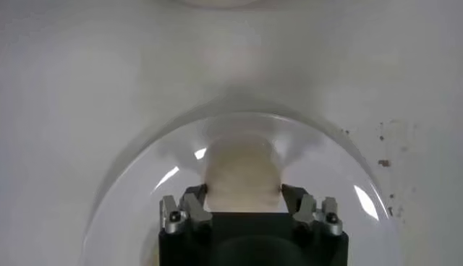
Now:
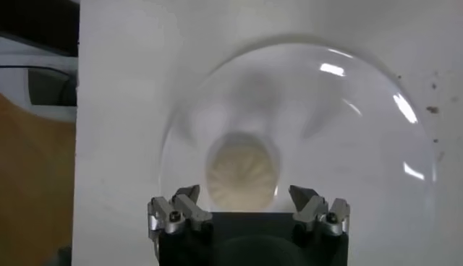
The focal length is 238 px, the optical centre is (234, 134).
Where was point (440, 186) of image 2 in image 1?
[403, 243]
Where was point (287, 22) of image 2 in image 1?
[223, 83]
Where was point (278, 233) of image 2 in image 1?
on the gripper
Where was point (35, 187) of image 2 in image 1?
out of view
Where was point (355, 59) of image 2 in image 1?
[298, 121]
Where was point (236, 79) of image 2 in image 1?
[168, 156]
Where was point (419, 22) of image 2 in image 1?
[358, 75]
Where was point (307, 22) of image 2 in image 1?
[244, 81]
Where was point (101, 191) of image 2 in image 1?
out of view
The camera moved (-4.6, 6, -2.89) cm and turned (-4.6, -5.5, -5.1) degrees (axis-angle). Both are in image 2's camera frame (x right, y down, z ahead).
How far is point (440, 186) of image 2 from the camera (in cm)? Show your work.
Match in image 1: (403, 243)
Lens distortion: small
With the camera's turn undone = (403, 243) rotated by (4.6, 5.5, 5.1) degrees = (422, 244)
Shift in y = 244 - 186 = 58 px
Pixels from centre = 244 - 134 = 110 px
Depth = (focal length * move down - pixels from centre * move ahead) / shift = (238 * 6 - 110 * (-2.89)) / 58 = (1428 - (-317.9)) / 58 = 1745.9 / 58 = 30.1 cm
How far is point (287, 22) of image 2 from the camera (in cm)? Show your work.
Match in image 1: (223, 83)
Lens distortion: small
With the camera's turn undone = (223, 83) rotated by (4.6, 5.5, 5.1) degrees = (251, 63)
Shift in y = 63 - 22 = 41 px
Pixels from centre = 63 - 134 = -71 px
Depth = (focal length * move down - pixels from centre * move ahead) / shift = (238 * 6 - (-71) * (-2.89)) / 41 = (1428 - 205.19) / 41 = 1222.81 / 41 = 29.8 cm
